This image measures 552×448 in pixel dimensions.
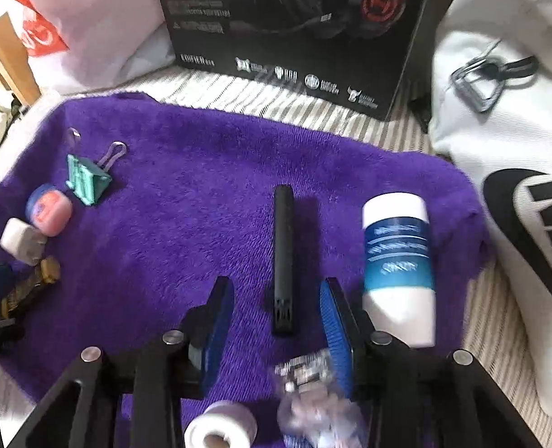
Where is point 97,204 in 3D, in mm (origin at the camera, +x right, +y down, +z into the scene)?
(-129, -13, 172)

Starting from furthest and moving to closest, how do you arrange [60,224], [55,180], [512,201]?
[55,180] > [60,224] > [512,201]

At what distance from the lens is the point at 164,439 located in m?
0.042

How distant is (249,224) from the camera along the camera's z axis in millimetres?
162

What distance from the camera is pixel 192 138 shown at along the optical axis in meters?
0.172

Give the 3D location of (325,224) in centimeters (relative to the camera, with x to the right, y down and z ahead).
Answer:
(2.9, 0.0, 15.9)

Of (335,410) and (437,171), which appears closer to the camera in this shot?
(335,410)

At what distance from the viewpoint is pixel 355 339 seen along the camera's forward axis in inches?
3.10

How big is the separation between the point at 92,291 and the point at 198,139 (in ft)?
0.399

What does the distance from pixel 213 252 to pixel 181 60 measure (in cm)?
20.1

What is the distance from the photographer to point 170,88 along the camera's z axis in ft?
0.755

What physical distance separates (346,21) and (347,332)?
176 millimetres

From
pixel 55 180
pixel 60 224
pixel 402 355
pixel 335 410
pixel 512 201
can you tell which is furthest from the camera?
pixel 55 180

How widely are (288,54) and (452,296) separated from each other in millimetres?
195

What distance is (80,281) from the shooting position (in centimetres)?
14.9

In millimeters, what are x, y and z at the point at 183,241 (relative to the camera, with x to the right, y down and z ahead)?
(-55, 10, 159)

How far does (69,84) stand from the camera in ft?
0.697

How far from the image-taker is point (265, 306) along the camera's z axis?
5.61 inches

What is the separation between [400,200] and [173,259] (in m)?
0.128

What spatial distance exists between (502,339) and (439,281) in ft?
0.271

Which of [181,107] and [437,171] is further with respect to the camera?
[181,107]

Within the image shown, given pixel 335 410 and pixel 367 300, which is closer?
pixel 335 410

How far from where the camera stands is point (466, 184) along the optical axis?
127 millimetres
